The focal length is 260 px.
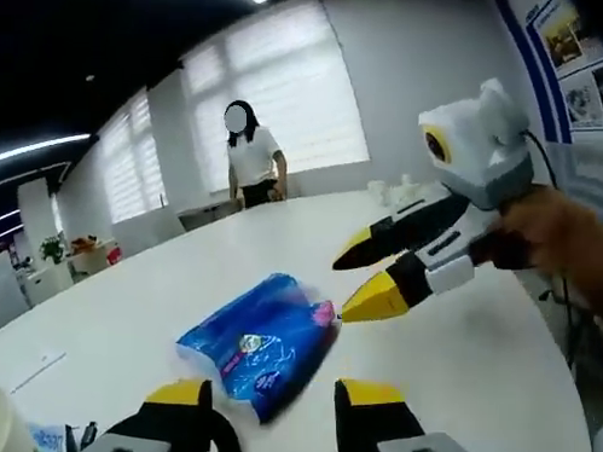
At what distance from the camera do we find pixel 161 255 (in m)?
0.75

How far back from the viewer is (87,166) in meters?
3.43

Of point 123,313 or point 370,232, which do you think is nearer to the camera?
point 370,232

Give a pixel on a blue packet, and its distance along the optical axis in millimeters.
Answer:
(260,349), 173 millimeters

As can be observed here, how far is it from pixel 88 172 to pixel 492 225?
17.383 ft

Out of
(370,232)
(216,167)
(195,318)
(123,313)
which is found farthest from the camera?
(216,167)

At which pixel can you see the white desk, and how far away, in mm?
(465, 355), 154 mm

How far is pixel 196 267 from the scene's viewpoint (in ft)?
1.72

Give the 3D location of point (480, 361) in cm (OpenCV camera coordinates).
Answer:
(14.3, 9.7, 14.2)

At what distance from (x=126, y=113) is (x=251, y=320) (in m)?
3.94

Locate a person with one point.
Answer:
(254, 156)

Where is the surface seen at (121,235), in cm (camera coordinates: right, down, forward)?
(-104.2, 1.8, 122.8)

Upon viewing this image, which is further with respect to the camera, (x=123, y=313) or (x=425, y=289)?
(x=123, y=313)

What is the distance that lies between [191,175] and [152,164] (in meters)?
0.72

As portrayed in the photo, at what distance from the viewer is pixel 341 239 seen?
20.86 inches

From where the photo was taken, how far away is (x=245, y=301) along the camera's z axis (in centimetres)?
20.6

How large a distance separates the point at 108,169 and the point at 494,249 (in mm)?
4531

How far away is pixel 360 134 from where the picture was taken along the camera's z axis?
1.98 meters

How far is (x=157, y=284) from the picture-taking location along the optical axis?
1.501 feet

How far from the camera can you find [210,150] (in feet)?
8.18
